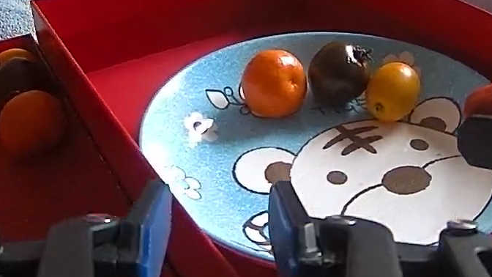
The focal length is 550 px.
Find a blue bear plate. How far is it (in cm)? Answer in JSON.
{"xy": [222, 208], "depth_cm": 26.2}
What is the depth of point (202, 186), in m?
0.275
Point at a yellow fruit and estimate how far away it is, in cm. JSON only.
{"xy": [394, 91], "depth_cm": 30.8}
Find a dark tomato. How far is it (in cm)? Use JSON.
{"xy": [339, 70], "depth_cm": 32.3}
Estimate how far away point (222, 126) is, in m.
0.322
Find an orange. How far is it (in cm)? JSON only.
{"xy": [31, 122], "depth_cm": 29.7}
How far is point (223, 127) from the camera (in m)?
0.321
